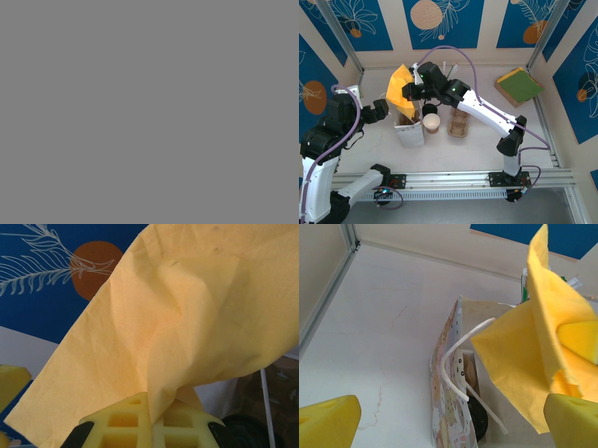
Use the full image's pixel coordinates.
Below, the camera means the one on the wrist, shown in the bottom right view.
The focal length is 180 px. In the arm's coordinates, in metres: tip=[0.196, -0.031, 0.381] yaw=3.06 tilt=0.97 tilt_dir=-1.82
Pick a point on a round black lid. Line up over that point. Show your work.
Round black lid: pixel (479, 422)
Spot straight below the gripper: (413, 429)
Error right in the picture ≈ 0.120 m
Error up in the picture ≈ 0.009 m
Picture right, in the arm's axes = (cos(yaw), sin(yaw)) = (cos(3.06), sin(3.06)) = (-0.997, 0.082)
Picture up, in the arm's axes = (-sin(yaw), cos(yaw)) = (-0.082, -0.997)
Move = error right * picture right + error up * picture up = 0.120 * (-0.997, 0.082) + 0.009 * (-0.082, -0.997) = (-0.120, 0.001) m
Target = tip + move = (0.196, -0.031) + (-0.120, 0.001) = (0.076, -0.030) m
Length of the move = sqrt((-0.120)^2 + 0.001^2) = 0.120 m
Lined up before the move (within 0.02 m)? 0.120 >= 0.02, so no
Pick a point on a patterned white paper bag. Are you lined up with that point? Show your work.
Patterned white paper bag: pixel (443, 411)
Spot straight below the gripper: (413, 429)
Error right in the picture ≈ 0.039 m
Error up in the picture ≈ 0.023 m
Picture right, in the arm's axes = (cos(yaw), sin(yaw)) = (cos(3.06), sin(3.06)) = (-0.997, 0.082)
Picture up, in the arm's axes = (-sin(yaw), cos(yaw)) = (-0.082, -0.997)
Move = error right * picture right + error up * picture up = 0.039 * (-0.997, 0.082) + 0.023 * (-0.082, -0.997) = (-0.041, -0.020) m
Target = tip + move = (0.196, -0.031) + (-0.041, -0.020) = (0.155, -0.051) m
Length of the move = sqrt((-0.041)^2 + (-0.020)^2) = 0.046 m
Lined up (within 0.02 m)? 0.046 >= 0.02, so no
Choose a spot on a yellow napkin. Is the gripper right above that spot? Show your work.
Yellow napkin: pixel (532, 354)
Spot straight below the gripper: (413, 429)
Error right in the picture ≈ 0.095 m
Error up in the picture ≈ 0.056 m
Picture right, in the arm's axes = (cos(yaw), sin(yaw)) = (cos(3.06), sin(3.06)) = (-0.997, 0.082)
Picture up, in the arm's axes = (-sin(yaw), cos(yaw)) = (-0.082, -0.997)
Move = error right * picture right + error up * picture up = 0.095 * (-0.997, 0.082) + 0.056 * (-0.082, -0.997) = (-0.099, -0.048) m
Target = tip + move = (0.196, -0.031) + (-0.099, -0.048) = (0.097, -0.079) m
Length of the move = sqrt((-0.099)^2 + (-0.048)^2) = 0.110 m
Lined up (within 0.02 m)? 0.110 >= 0.02, so no
